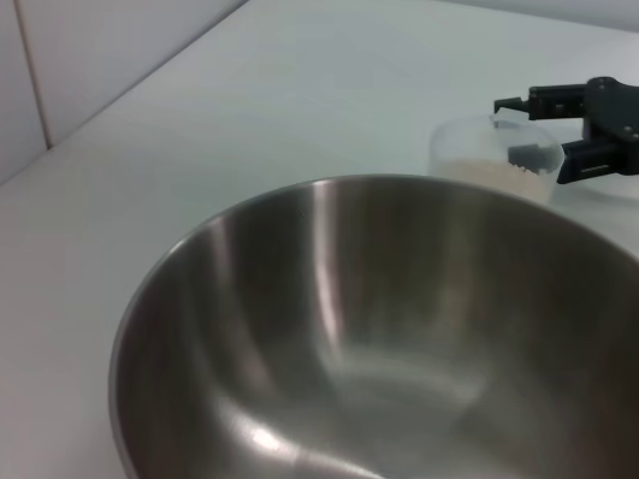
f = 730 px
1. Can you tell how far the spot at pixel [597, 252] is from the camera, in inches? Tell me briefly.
Roughly 12.8 in.
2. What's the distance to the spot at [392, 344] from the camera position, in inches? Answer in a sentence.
The camera is 14.5 in from the spot at [392, 344].
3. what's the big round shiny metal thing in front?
it's a stainless steel bowl.
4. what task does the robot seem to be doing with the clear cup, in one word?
pouring
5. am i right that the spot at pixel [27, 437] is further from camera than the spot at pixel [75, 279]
Nope
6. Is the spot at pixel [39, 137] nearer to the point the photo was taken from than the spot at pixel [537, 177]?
Nope
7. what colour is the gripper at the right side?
the gripper is black.
